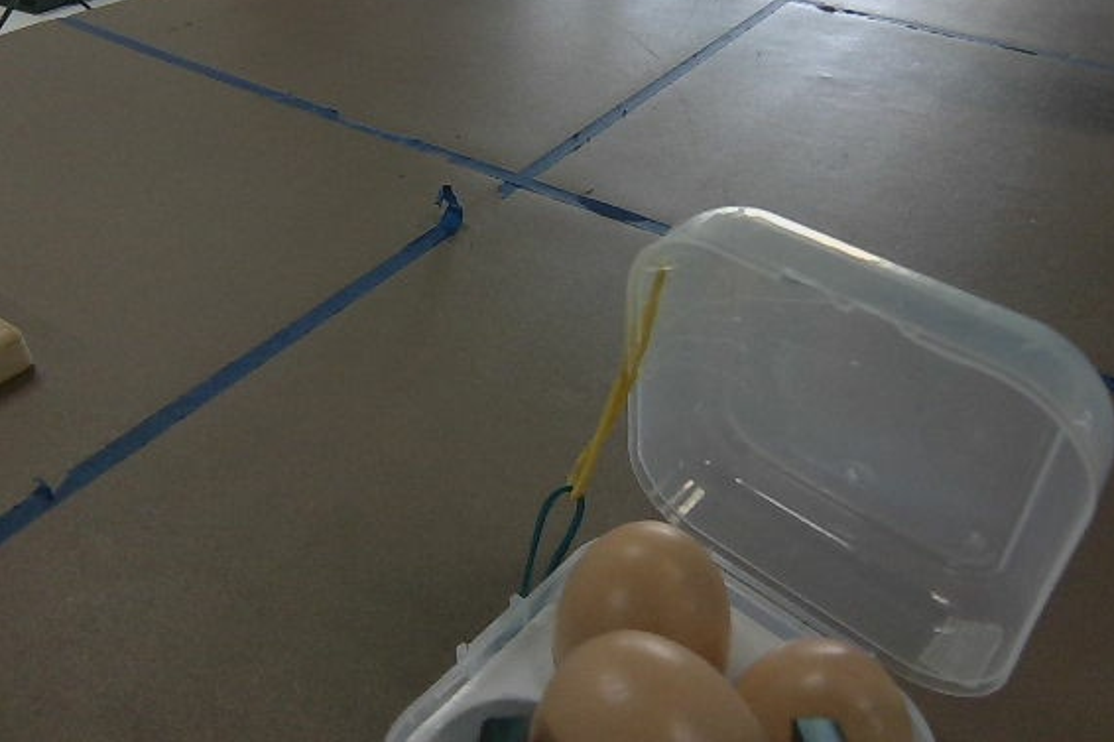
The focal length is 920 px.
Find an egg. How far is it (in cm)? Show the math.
Position in the image: (646, 575)
Edges: (564, 588), (727, 597)
Apparent size = √((727 − 564)² + (597 − 588)²) = 163 px
True size ≈ 3.9 cm
Depth = focal length × true size ÷ apparent size = 920 × 3.9 ÷ 163 = 22.0 cm
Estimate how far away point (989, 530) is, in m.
0.23
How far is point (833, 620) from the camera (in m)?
0.26
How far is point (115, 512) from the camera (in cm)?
29.4
